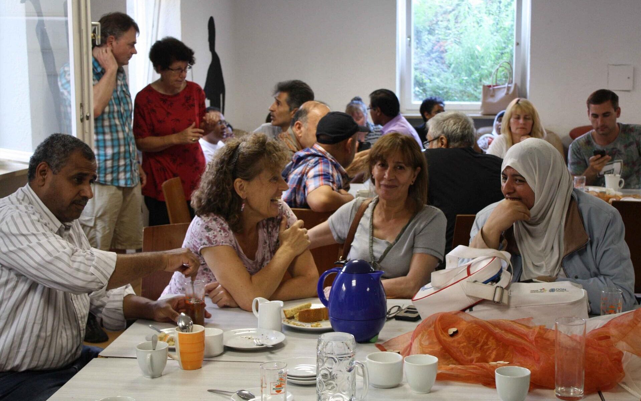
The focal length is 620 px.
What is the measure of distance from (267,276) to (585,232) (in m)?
1.07

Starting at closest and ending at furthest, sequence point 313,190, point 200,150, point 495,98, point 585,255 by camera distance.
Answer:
point 585,255 → point 313,190 → point 200,150 → point 495,98

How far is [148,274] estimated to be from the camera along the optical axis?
6.50 ft

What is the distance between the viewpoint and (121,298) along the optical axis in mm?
2088

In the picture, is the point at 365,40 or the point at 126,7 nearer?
the point at 126,7

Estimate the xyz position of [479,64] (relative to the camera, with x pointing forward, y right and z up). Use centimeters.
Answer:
(765, 195, 167)

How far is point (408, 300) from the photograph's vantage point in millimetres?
2115

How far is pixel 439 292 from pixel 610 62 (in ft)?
21.4

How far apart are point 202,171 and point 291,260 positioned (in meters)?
2.34

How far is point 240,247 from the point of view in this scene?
2.26 meters

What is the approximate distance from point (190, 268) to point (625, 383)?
1.24 m

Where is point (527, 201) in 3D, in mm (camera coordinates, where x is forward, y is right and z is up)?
(2197, 729, -3)

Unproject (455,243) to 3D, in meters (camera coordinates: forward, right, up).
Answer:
(2.62, 0.57, -0.18)

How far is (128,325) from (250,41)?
5.95 metres

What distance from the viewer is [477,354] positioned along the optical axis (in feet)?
4.84

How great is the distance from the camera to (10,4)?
2896mm

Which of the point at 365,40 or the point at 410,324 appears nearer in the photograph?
the point at 410,324

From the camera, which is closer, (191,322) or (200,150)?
(191,322)

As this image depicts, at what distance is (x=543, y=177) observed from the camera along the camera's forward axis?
216 centimetres

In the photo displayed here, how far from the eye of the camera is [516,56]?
299 inches

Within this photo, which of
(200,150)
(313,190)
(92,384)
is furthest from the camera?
(200,150)

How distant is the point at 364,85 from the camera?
301 inches

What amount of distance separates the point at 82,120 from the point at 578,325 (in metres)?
2.70
